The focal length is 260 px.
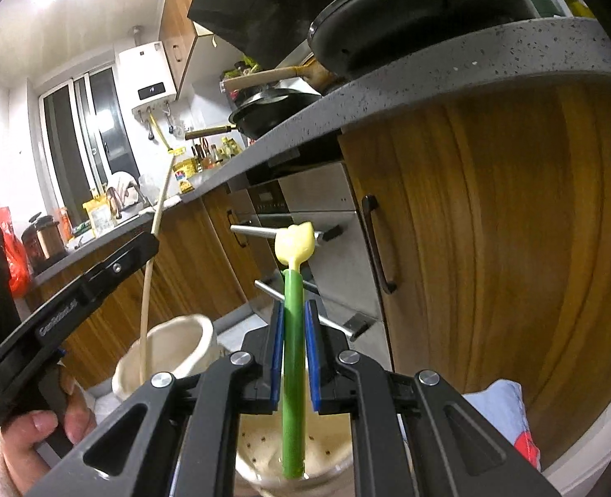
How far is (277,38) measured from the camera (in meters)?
0.831

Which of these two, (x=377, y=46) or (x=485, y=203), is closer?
(x=377, y=46)

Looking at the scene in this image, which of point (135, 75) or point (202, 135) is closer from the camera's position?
point (202, 135)

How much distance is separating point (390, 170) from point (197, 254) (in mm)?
1174

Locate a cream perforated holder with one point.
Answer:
(328, 464)

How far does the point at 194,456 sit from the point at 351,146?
339 millimetres

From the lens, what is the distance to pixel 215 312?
1335 millimetres

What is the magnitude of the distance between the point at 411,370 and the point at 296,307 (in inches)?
16.71

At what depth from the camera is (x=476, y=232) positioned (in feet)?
0.735

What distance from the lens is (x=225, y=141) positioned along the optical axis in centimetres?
142.5

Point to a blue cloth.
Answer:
(505,415)

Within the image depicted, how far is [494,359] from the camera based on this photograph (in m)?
0.251

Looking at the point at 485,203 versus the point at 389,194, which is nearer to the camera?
the point at 485,203

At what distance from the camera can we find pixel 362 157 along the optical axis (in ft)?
1.014

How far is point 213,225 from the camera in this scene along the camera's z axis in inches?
49.28

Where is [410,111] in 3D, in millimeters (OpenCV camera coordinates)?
(111, -141, 222)

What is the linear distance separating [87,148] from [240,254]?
60.42 inches

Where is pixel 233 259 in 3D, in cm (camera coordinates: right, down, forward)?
(-38.0, 5.6, 130.8)

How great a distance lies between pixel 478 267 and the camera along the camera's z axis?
0.777 feet
